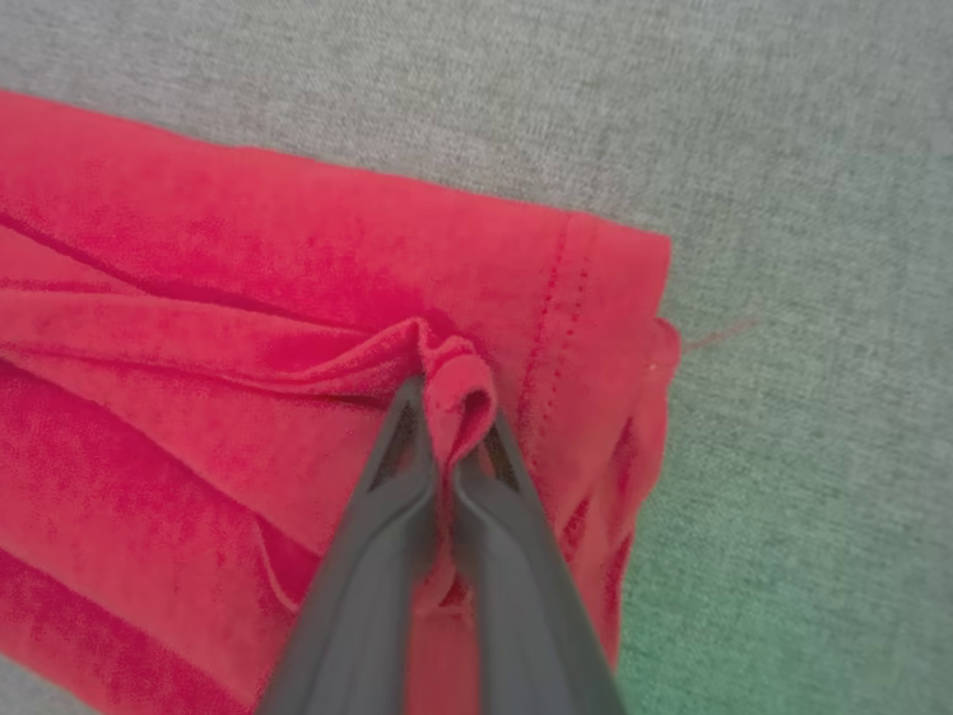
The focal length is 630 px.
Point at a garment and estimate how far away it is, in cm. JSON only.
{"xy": [26, 329], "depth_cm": 11.4}
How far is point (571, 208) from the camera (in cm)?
12.5
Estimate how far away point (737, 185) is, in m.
0.124
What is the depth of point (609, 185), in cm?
12.6
